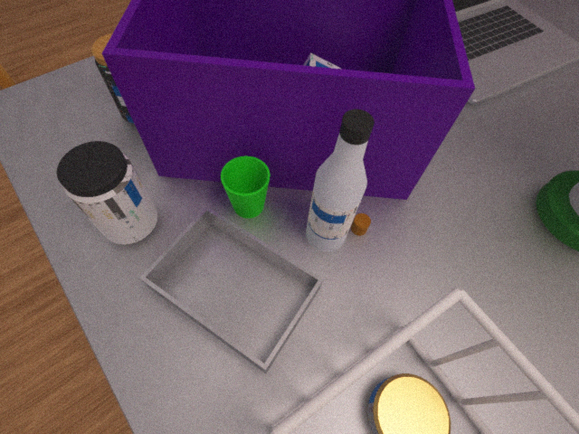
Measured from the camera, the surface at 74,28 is 207.6 centimetres away.
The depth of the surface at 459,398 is 41.6 centimetres.
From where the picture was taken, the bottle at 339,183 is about 38.2 centimetres away.
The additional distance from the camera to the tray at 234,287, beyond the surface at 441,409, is 9.1 centimetres.
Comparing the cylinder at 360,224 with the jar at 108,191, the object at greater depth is the cylinder.
